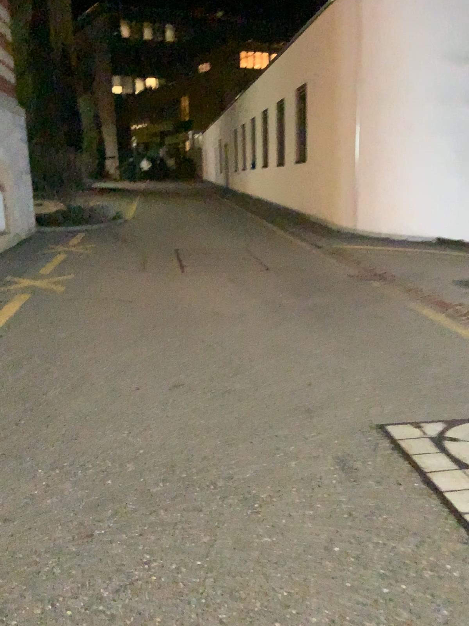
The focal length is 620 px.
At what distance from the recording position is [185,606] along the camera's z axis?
2019mm

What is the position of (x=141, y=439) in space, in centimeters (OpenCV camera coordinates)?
(-48, 65, 320)

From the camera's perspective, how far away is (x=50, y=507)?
259 cm

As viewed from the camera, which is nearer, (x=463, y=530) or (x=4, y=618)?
(x=4, y=618)

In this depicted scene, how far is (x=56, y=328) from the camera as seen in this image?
16.3ft

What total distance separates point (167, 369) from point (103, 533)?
6.18ft

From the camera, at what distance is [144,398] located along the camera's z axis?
3743 millimetres

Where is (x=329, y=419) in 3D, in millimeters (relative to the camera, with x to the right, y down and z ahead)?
(530, 598, 3477)

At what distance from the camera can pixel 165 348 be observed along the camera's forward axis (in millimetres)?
4591

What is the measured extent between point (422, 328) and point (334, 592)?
125 inches

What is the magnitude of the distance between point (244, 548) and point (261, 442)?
901 mm

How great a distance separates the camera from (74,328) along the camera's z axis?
497cm

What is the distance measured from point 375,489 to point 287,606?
84cm

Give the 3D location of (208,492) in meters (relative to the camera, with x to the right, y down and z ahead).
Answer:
(-0.11, 0.78, 2.70)

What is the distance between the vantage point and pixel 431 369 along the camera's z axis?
4.21 metres

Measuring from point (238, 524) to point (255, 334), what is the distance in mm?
2496

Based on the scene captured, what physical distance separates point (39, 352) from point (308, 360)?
196 cm

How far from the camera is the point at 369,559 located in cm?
224

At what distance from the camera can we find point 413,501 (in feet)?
8.55
